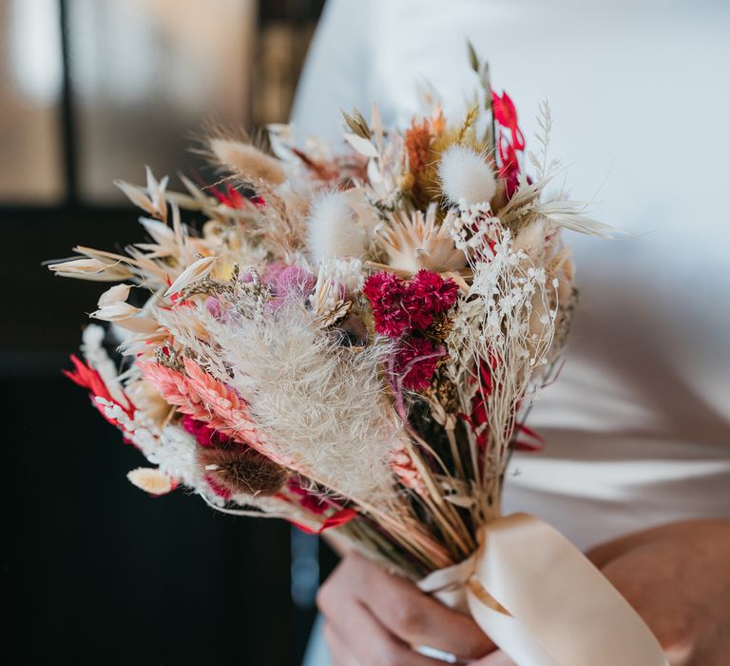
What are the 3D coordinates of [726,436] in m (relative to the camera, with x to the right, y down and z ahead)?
(0.31, 0.09, 0.61)

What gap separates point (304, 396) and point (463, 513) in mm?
202

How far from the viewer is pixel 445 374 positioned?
0.41 m

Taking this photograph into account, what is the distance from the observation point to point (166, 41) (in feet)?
4.62

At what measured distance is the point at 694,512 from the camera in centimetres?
66

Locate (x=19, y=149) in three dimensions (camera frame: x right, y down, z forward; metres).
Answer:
(-0.63, -0.33, 1.31)

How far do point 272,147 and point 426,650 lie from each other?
15.6 inches

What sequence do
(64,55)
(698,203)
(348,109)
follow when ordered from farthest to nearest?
(64,55) > (348,109) > (698,203)

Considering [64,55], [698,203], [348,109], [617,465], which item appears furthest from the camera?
[64,55]

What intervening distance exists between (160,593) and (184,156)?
2.84 feet

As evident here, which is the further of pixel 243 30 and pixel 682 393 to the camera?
pixel 243 30

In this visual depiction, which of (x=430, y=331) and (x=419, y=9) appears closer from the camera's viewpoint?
(x=430, y=331)

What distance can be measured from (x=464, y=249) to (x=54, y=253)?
3.82ft

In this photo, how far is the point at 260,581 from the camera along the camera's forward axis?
5.01 ft

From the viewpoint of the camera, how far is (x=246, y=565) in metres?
1.50

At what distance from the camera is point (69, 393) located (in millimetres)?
1297

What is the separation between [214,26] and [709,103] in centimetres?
113

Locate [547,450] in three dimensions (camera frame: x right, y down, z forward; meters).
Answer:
(0.18, 0.12, 0.70)

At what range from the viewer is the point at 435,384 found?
1.34 ft

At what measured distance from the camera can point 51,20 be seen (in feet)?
4.18

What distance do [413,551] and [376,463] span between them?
14 cm

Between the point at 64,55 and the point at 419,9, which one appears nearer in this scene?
the point at 419,9

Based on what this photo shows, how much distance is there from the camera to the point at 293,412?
14.9 inches
